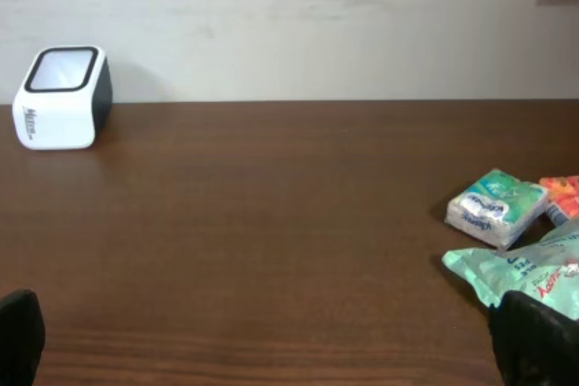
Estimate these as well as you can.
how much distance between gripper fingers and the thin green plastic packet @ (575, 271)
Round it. 11 in.
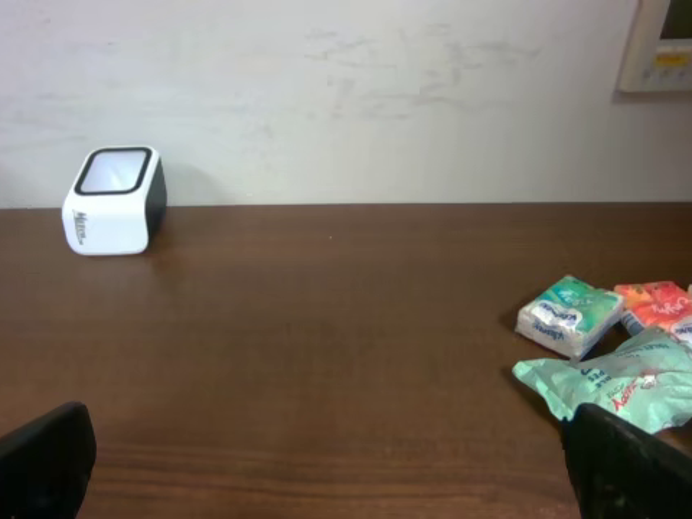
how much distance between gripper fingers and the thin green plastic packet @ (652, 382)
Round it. 11 in.
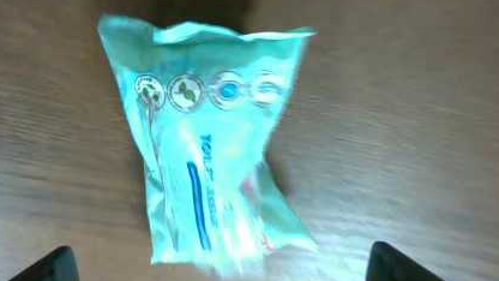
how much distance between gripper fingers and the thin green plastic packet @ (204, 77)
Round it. 3 in.
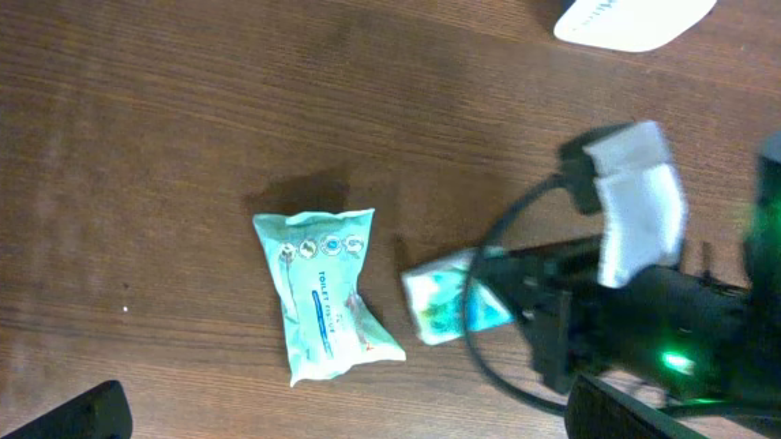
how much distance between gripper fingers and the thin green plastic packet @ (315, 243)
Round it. 8 in.
